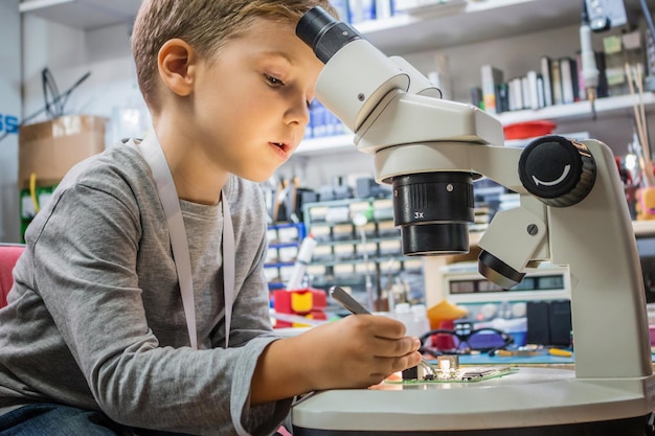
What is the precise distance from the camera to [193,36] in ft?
2.48

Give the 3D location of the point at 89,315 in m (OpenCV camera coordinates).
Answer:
(-0.20, 0.08, 0.57)

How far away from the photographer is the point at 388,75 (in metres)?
0.54

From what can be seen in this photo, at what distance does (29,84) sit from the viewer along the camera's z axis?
11.4 feet

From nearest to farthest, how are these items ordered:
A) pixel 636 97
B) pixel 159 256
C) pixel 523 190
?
1. pixel 523 190
2. pixel 159 256
3. pixel 636 97

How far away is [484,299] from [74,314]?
1.57 metres

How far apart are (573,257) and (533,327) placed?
0.72 meters

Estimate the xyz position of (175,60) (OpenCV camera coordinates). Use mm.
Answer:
(-168, -174, 762)

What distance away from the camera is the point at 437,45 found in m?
2.80

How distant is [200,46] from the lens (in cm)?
75

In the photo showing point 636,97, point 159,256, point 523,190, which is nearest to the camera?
point 523,190

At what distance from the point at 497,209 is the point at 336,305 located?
612 mm

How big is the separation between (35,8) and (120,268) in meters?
2.94

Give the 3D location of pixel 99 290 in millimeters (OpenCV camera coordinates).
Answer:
(-191, 61, 580)

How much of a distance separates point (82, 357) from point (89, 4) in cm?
291

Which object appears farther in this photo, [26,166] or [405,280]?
[26,166]

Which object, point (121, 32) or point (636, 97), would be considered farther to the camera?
point (121, 32)

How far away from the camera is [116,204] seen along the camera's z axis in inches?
25.8

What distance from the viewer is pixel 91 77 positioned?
3.44 metres

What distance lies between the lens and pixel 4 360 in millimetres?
708

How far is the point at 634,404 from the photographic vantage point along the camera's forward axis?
47 centimetres

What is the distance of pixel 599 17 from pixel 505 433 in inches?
71.7

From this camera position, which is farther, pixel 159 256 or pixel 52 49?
pixel 52 49
